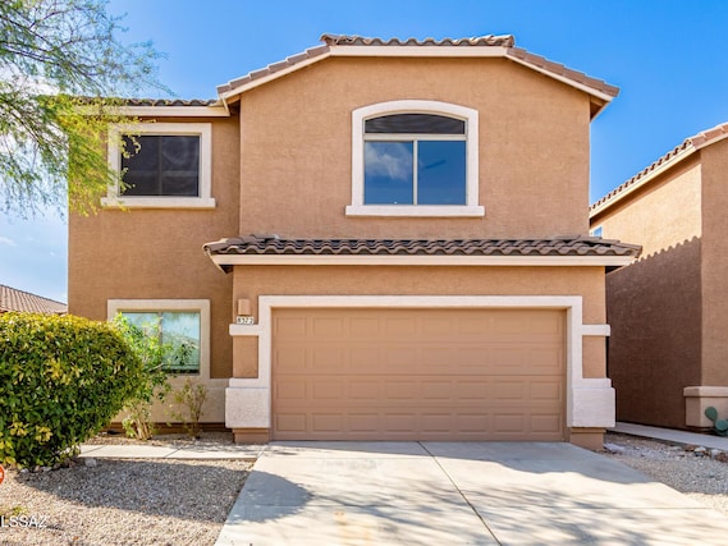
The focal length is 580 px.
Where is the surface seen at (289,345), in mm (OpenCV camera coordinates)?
(-1300, 1275, 10169)

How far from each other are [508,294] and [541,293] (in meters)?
0.57

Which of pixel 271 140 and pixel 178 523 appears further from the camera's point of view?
pixel 271 140

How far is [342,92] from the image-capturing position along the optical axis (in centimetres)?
1120

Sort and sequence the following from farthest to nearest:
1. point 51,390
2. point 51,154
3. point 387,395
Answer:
point 387,395, point 51,154, point 51,390

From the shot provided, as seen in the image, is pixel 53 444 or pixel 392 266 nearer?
pixel 53 444

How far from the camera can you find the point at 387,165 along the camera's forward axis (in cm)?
1128

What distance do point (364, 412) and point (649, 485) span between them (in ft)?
14.6

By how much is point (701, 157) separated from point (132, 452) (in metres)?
12.3

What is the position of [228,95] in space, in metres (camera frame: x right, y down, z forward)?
(-2.57, -3.37, 10.98)

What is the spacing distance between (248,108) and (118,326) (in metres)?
4.70

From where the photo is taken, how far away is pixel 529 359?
1032cm

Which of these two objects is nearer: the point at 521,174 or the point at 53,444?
the point at 53,444

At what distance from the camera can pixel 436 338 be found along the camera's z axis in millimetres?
10301

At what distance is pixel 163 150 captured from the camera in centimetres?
1180

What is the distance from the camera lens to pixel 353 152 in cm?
1102

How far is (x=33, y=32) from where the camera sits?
8.21m

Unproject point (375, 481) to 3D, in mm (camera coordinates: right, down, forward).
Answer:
(146, 2685, 7520)

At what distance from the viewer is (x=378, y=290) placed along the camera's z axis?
398 inches

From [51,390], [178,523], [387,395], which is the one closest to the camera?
[178,523]

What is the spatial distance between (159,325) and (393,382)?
486 cm

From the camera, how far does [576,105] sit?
1137 centimetres

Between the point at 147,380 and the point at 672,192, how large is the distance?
11.9 metres
